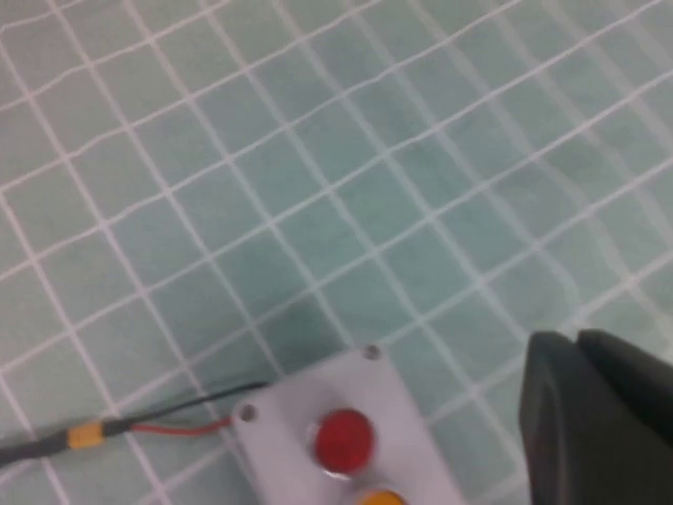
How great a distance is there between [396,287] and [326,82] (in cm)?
14.7

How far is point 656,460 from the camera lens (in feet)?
0.200

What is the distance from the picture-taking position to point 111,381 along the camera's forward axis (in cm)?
34.4

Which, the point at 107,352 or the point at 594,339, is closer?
the point at 594,339

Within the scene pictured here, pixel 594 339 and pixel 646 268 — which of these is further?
pixel 646 268

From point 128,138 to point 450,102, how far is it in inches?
8.16

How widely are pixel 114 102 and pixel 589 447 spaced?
39.4 cm

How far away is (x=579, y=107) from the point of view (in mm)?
424

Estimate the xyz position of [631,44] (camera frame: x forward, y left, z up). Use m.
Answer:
(0.447, -0.211, 0.150)

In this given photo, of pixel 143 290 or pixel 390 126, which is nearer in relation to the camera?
pixel 143 290

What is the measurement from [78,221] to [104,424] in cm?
12.0

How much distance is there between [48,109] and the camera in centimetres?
39.9

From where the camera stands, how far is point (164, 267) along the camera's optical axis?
36.8cm

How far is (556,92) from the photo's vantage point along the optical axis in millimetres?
428

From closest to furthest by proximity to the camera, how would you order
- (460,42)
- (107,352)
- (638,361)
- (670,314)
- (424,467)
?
(638,361), (424,467), (107,352), (670,314), (460,42)

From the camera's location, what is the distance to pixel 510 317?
1.220 feet

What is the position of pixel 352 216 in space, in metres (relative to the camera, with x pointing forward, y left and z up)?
(0.387, -0.015, 0.027)

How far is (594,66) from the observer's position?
0.438 m

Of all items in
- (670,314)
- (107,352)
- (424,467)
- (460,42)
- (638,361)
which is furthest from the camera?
(460,42)

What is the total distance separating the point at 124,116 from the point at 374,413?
247 millimetres

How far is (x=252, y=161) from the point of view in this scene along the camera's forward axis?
39.6 cm

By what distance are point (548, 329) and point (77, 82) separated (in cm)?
32.8

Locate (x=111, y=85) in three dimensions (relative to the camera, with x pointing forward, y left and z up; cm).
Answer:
(40.8, 13.8, 11.1)
